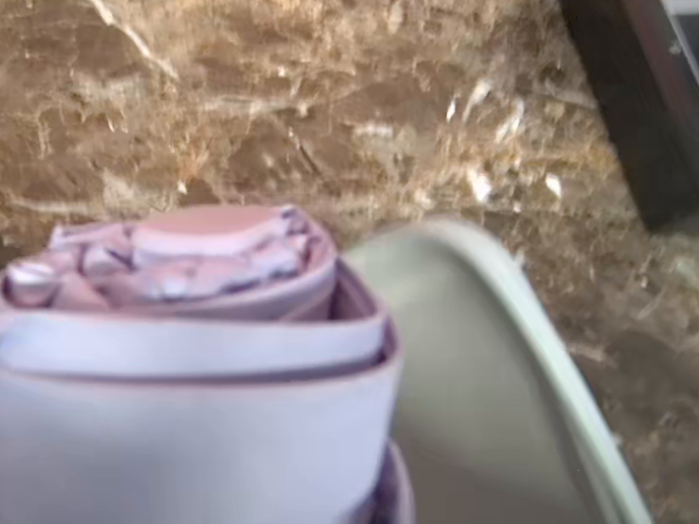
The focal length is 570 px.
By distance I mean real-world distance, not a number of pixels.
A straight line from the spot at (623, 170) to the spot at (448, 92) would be 7.6 centimetres long.
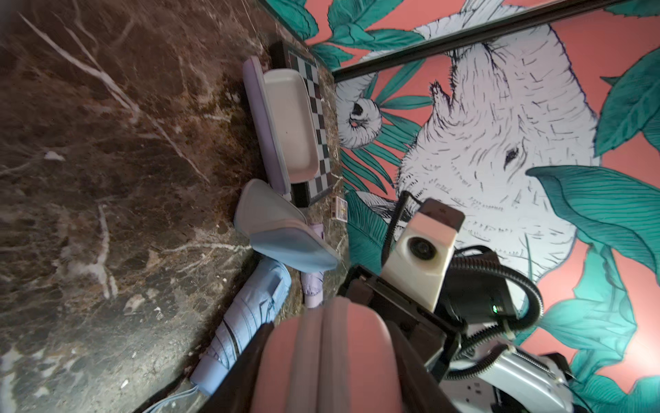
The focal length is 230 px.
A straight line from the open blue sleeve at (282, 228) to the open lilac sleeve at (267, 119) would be 13.7 centimetres long.
